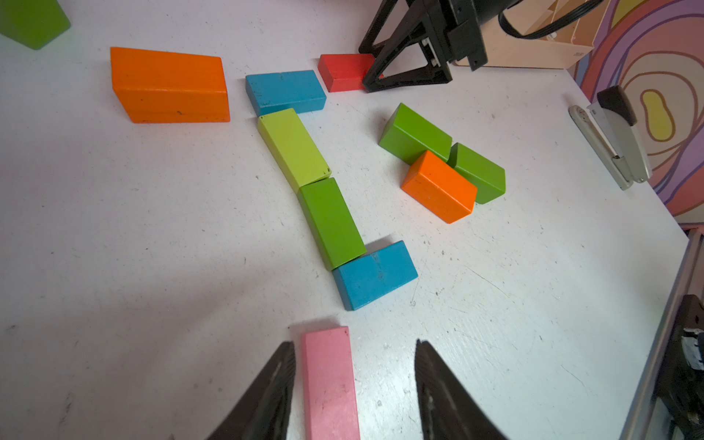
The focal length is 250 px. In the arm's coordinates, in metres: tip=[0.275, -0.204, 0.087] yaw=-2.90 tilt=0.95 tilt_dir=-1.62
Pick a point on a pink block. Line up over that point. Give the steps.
Pink block: pixel (328, 374)
Going straight down, the gripper lands at: (314, 348)
Error right in the image ≈ 0.009 m
Error up in the image ≈ -0.014 m
Image right, in the arm's axes = (cos(yaw), sin(yaw)) = (cos(-2.90), sin(-2.90)) = (-0.971, -0.239)
Image up, in the arm's axes = (-sin(yaw), cos(yaw)) = (0.239, -0.971)
Move = error right × image right + error up × image up = 0.009 × (-0.971, -0.239) + (-0.014) × (0.239, -0.971) = (-0.012, 0.011) m
Target = tip + move = (0.275, -0.204) + (-0.012, 0.011) = (0.263, -0.193) m
Length of the move = √((-0.012)² + 0.011²) = 0.016 m
Lined up to begin with (within 0.02 m)? 0.016 < 0.02, so yes
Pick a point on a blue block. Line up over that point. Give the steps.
Blue block: pixel (375, 274)
Going straight down, the gripper lands at: (314, 348)
Error right in the image ≈ 0.041 m
Error up in the image ≈ 0.044 m
Image right, in the arm's axes = (cos(yaw), sin(yaw)) = (cos(-2.90), sin(-2.90)) = (-0.971, -0.239)
Image up, in the arm's axes = (-sin(yaw), cos(yaw)) = (0.239, -0.971)
Move = error right × image right + error up × image up = 0.041 × (-0.971, -0.239) + 0.044 × (0.239, -0.971) = (-0.029, -0.053) m
Target = tip + move = (0.275, -0.204) + (-0.029, -0.053) = (0.246, -0.257) m
Length of the move = √((-0.029)² + (-0.053)²) = 0.060 m
Lined up to begin with (within 0.02 m)? 0.060 ≥ 0.02, so no
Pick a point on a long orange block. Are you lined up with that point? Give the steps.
Long orange block: pixel (169, 87)
Going straight down, the gripper lands at: (314, 348)
Error right in the image ≈ -0.105 m
Error up in the image ≈ 0.136 m
Image right, in the arm's axes = (cos(yaw), sin(yaw)) = (cos(-2.90), sin(-2.90)) = (-0.971, -0.239)
Image up, in the arm's axes = (-sin(yaw), cos(yaw)) = (0.239, -0.971)
Move = error right × image right + error up × image up = -0.105 × (-0.971, -0.239) + 0.136 × (0.239, -0.971) = (0.134, -0.107) m
Target = tip + move = (0.275, -0.204) + (0.134, -0.107) = (0.409, -0.311) m
Length of the move = √(0.134² + (-0.107)²) = 0.171 m
Lined up (within 0.02 m)? 0.171 ≥ 0.02, so no
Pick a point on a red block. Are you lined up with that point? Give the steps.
Red block: pixel (343, 70)
Going straight down, the gripper lands at: (314, 348)
Error right in the image ≈ 0.010 m
Error up in the image ≈ 0.218 m
Image right, in the arm's axes = (cos(yaw), sin(yaw)) = (cos(-2.90), sin(-2.90)) = (-0.971, -0.239)
Image up, in the arm's axes = (-sin(yaw), cos(yaw)) = (0.239, -0.971)
Move = error right × image right + error up × image up = 0.010 × (-0.971, -0.239) + 0.218 × (0.239, -0.971) = (0.042, -0.214) m
Target = tip + move = (0.275, -0.204) + (0.042, -0.214) = (0.317, -0.418) m
Length of the move = √(0.042² + (-0.214)²) = 0.218 m
Lined up (within 0.02 m)? 0.218 ≥ 0.02, so no
